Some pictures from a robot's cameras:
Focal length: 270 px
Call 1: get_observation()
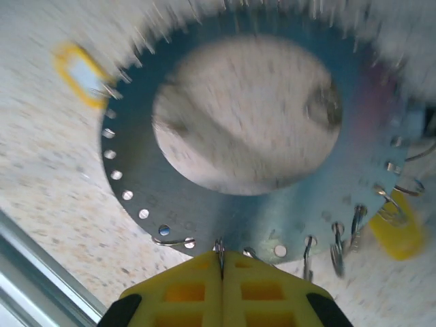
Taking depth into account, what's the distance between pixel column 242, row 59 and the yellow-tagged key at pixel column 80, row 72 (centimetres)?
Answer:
About 10.4 cm
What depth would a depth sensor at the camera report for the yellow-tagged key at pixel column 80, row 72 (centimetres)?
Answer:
About 17.1 cm
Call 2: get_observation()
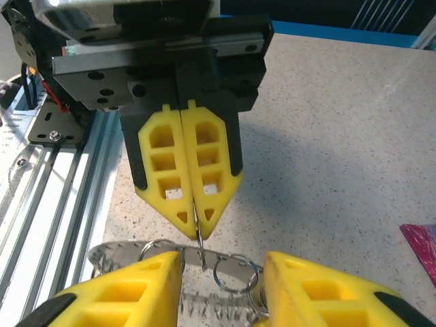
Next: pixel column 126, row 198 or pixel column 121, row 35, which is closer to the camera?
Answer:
Pixel column 121, row 35
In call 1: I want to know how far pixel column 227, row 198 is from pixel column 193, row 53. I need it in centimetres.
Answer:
About 8.7 cm
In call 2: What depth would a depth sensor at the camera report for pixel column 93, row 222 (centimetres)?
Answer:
About 30.4 cm
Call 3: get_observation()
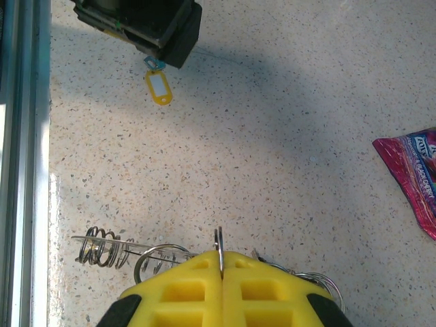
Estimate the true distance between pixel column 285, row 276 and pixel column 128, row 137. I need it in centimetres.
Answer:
About 24.6 cm
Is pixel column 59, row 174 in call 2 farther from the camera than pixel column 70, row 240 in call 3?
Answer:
Yes
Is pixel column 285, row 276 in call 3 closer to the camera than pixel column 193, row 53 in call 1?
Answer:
Yes
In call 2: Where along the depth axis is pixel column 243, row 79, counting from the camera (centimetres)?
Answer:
About 14.7 cm
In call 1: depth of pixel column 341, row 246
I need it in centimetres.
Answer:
About 15.1 cm
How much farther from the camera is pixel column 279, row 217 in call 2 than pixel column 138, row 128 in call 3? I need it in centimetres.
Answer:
4.7 cm
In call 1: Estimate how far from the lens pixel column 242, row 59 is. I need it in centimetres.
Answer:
About 15.4 cm
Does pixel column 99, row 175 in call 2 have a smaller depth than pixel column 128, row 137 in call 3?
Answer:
No
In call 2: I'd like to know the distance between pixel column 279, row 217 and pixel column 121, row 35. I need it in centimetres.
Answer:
About 27.9 cm
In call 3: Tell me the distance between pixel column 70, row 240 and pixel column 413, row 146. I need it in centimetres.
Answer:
About 38.4 cm
